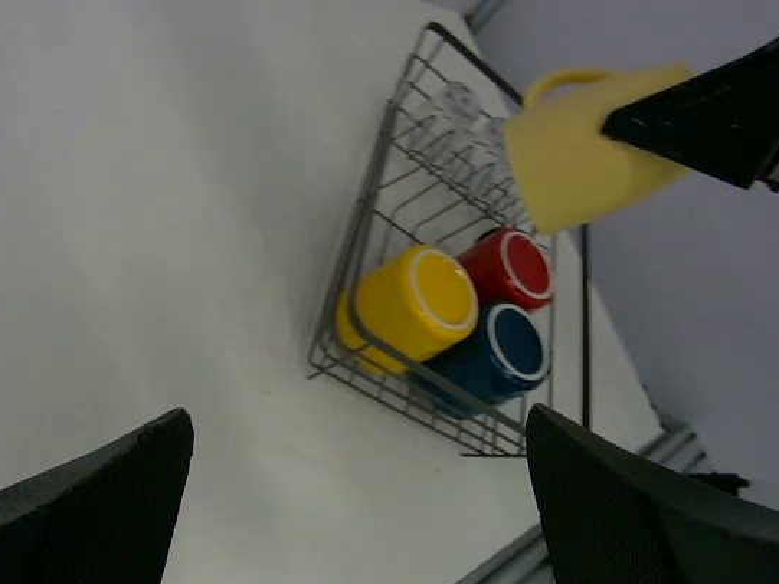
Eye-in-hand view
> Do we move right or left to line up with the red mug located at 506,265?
Right
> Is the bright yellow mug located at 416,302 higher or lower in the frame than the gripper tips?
Higher
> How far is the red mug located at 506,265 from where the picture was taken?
Approximately 497 millimeters
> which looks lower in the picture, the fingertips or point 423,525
Point 423,525
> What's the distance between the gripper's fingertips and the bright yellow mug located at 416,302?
Approximately 273 millimeters
